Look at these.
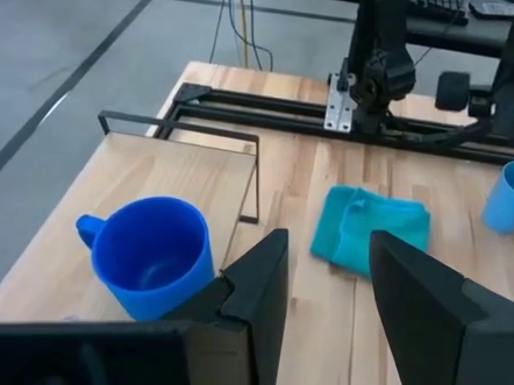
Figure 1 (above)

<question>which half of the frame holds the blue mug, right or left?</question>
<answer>left</answer>
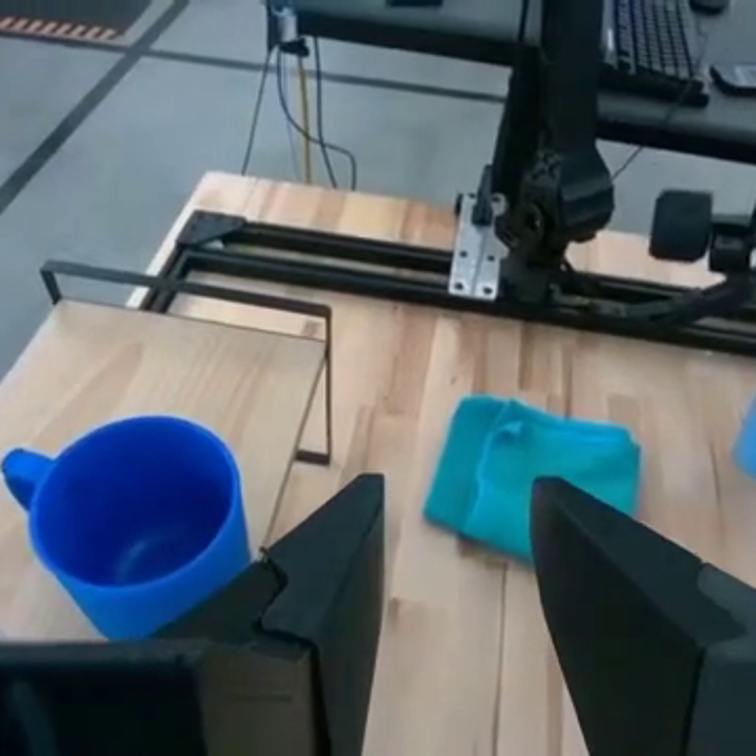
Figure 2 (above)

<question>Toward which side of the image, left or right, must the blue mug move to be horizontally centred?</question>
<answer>right</answer>
